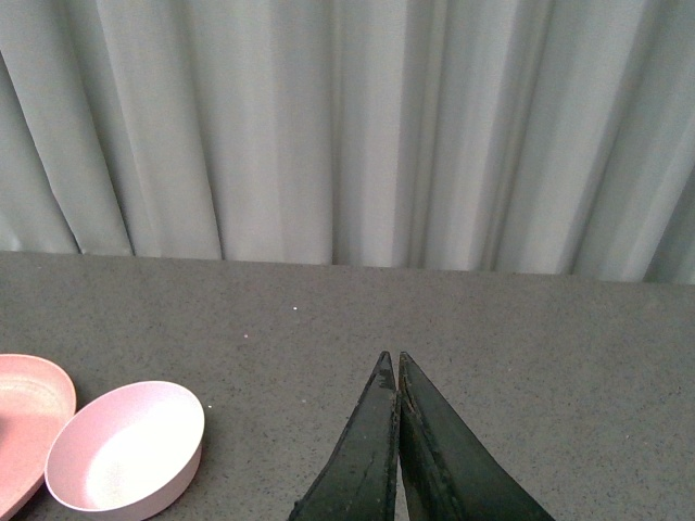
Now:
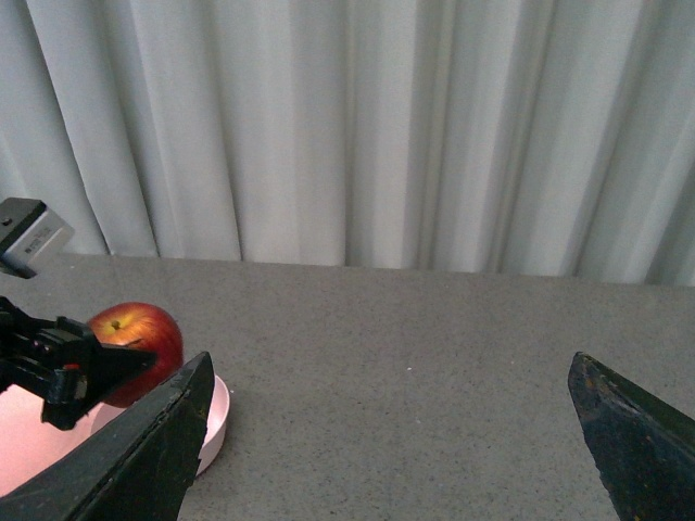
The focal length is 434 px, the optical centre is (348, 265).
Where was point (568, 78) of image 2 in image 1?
[569, 65]
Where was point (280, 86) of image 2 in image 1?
[260, 72]
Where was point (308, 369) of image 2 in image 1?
[293, 380]
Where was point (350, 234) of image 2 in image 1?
[337, 231]
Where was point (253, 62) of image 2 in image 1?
[230, 46]
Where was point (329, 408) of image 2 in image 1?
[315, 424]
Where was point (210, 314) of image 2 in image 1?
[187, 319]
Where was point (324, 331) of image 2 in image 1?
[309, 337]
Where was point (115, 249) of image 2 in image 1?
[86, 247]
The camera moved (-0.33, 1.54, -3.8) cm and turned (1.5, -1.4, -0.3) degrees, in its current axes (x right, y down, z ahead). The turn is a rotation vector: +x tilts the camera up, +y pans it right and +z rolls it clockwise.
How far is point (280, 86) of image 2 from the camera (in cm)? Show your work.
Match in image 1: (260, 72)
Lens distortion: small
Without the rotation = (260, 72) rotated by (-1.5, 1.4, 0.3) degrees = (273, 86)
Shift in x = 273 - 280 = -7 px, too small to triangulate
Depth: about 58.0 cm
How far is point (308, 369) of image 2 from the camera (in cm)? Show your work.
Match in image 1: (293, 380)
Lens distortion: small
Without the rotation = (293, 380) rotated by (-1.5, 1.4, 0.3) degrees = (303, 392)
Shift in y = 392 - 369 = 23 px
Pixels from centre = 392 - 265 = 127 px
Depth = (focal length * move down - pixels from centre * move ahead) / shift = (434 * 1.54 - 127 * (-3.8)) / 23 = (668.36 - (-482.6)) / 23 = 1150.96 / 23 = 50.0 cm
